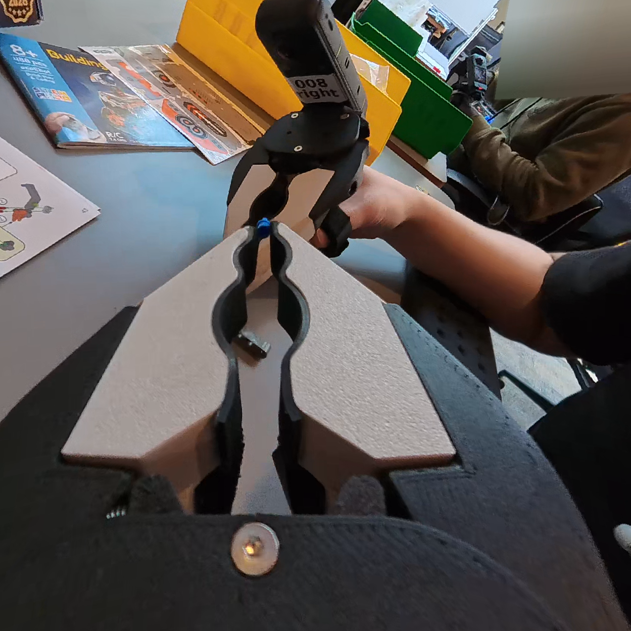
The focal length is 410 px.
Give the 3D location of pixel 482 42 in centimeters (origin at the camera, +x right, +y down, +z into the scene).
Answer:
(144.2, -246.5, 353.2)

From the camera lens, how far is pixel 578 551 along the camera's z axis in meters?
0.063

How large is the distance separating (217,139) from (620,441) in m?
0.397

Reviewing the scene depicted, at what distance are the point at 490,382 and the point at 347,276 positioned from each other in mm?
297

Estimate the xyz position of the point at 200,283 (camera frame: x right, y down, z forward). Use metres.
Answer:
(-0.030, -0.009, 0.100)

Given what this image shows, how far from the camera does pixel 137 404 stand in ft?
0.235

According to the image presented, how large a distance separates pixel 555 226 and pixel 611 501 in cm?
96.6

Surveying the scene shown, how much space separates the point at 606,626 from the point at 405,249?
356mm

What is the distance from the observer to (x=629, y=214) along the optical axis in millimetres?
1149

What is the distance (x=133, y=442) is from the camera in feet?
0.217

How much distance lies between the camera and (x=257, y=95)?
0.460m

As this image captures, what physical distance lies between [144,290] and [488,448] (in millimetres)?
205

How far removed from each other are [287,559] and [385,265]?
393 mm

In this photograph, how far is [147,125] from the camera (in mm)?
312

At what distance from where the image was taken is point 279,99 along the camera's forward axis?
18.05 inches

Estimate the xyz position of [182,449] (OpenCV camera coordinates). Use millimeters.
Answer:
(-23, 21, 68)

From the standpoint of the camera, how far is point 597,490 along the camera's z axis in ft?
1.037

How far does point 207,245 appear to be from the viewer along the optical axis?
0.922 ft
